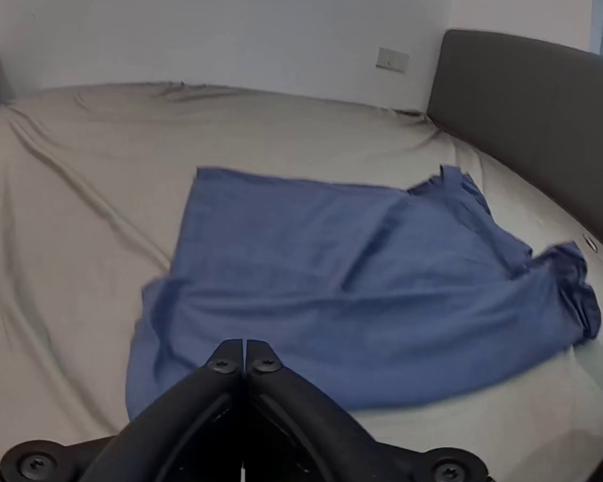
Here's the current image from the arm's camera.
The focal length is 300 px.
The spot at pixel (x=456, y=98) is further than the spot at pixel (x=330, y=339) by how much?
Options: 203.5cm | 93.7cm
93.7cm
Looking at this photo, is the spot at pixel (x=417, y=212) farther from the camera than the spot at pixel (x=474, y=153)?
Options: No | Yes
No
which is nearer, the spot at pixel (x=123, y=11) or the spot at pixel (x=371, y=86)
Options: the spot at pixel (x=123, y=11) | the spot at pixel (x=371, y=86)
the spot at pixel (x=123, y=11)
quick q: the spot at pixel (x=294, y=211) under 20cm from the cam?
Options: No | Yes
No
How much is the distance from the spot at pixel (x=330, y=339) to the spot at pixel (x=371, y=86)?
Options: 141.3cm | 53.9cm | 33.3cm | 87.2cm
141.3cm
